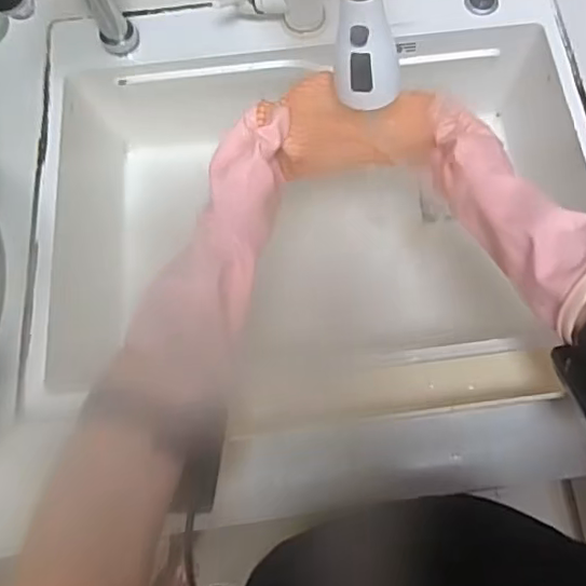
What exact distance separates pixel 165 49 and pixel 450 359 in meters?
0.48

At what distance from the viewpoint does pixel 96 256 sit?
2.555 ft

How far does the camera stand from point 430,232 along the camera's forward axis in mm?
814

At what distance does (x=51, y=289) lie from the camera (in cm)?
66.8

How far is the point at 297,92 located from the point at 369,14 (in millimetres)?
107

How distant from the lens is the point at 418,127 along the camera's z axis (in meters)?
0.53

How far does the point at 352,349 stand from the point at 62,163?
408 millimetres

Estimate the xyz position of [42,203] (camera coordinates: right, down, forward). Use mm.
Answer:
(-258, -102, 676)

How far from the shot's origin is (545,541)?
44.3 cm

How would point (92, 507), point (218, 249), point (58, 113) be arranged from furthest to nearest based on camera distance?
1. point (58, 113)
2. point (218, 249)
3. point (92, 507)

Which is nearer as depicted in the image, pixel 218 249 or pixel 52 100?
pixel 218 249

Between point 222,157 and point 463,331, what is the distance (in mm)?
456

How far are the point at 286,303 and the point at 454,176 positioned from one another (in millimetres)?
350

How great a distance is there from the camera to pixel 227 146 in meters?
0.48

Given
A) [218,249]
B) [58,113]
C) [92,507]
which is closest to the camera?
[92,507]

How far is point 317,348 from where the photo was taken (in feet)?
2.69

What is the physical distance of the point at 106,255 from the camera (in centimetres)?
80.8

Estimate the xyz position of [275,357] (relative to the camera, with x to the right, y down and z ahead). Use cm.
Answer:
(-1.6, 7.2, 82.6)

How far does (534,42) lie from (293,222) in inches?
14.79

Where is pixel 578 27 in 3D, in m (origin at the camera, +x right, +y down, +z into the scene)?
(0.334, -0.309, 0.651)

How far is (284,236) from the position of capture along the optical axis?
816 millimetres

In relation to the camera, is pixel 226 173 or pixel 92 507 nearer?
pixel 92 507
